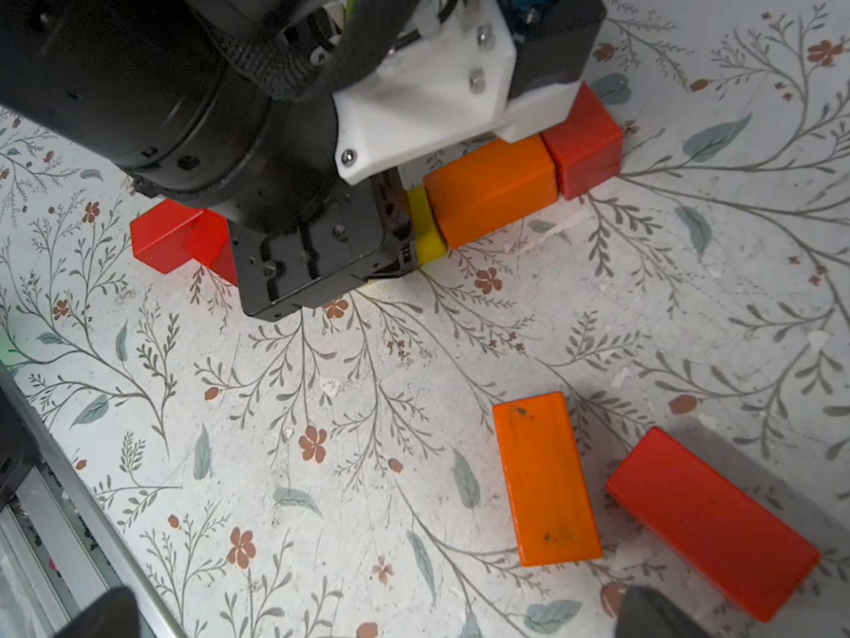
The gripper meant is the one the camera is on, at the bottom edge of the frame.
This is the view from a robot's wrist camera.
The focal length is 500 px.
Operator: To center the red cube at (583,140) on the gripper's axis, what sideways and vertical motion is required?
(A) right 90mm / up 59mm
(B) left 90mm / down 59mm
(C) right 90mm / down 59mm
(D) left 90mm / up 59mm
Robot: A
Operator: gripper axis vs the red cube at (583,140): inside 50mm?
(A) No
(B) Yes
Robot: A
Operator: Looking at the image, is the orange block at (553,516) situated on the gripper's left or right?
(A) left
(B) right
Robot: B
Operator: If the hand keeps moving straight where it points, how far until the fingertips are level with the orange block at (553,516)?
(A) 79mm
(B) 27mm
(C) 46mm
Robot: A
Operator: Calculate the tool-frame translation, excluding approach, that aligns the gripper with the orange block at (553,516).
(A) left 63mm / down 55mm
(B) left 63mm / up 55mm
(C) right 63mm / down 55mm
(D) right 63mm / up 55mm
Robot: C
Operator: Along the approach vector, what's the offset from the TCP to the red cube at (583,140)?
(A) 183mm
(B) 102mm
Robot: A
